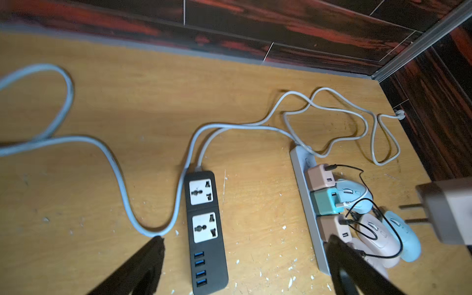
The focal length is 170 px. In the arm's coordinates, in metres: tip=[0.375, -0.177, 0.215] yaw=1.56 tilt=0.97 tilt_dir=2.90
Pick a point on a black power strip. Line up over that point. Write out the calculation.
Black power strip: at (205, 229)
Where the gripper would land: (205, 239)
Error right in the image: about -0.001 m
Error up in the image: about 0.012 m
Image right, in the arm's axes = (cos(yaw), sin(yaw)) = (cos(1.56), sin(1.56)) = (0.011, 1.000)
Image up, in the arm's axes = (-sin(yaw), cos(yaw)) = (-1.000, 0.011)
Move = error right * image right + error up * image up = -0.001 * (0.011, 1.000) + 0.012 * (-1.000, 0.011) = (-0.012, -0.001) m
Goal = tip + move = (0.375, -0.177) + (-0.012, -0.001) = (0.363, -0.178) m
Distance to move = sqrt((-0.012)^2 + (-0.001)^2) = 0.012 m
Lined up to begin with (within 0.02 m)? 0.012 < 0.02, so yes
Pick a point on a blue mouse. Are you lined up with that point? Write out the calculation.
Blue mouse: at (353, 197)
Where the gripper would land: (205, 239)
Error right in the image: about 0.294 m
Error up in the image: about 0.073 m
Image right, in the arm's axes = (cos(yaw), sin(yaw)) = (cos(1.56), sin(1.56)) = (0.011, 1.000)
Image up, in the arm's axes = (-sin(yaw), cos(yaw)) = (-1.000, 0.011)
Move = error right * image right + error up * image up = 0.294 * (0.011, 1.000) + 0.073 * (-1.000, 0.011) = (-0.070, 0.295) m
Goal = tip + move = (0.375, -0.177) + (-0.070, 0.295) = (0.305, 0.118) m
Distance to move = sqrt((-0.070)^2 + 0.295^2) = 0.303 m
Lined up (within 0.02 m)? 0.303 >= 0.02, so no
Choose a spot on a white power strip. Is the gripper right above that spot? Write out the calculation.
White power strip: at (302, 194)
Where the gripper would land: (205, 239)
Error right in the image: about 0.189 m
Error up in the image: about 0.077 m
Image right, in the arm's axes = (cos(yaw), sin(yaw)) = (cos(1.56), sin(1.56)) = (0.011, 1.000)
Image up, in the arm's axes = (-sin(yaw), cos(yaw)) = (-1.000, 0.011)
Move = error right * image right + error up * image up = 0.189 * (0.011, 1.000) + 0.077 * (-1.000, 0.011) = (-0.075, 0.190) m
Goal = tip + move = (0.375, -0.177) + (-0.075, 0.190) = (0.300, 0.013) m
Distance to move = sqrt((-0.075)^2 + 0.190^2) = 0.204 m
Lined up (within 0.02 m)? 0.204 >= 0.02, so no
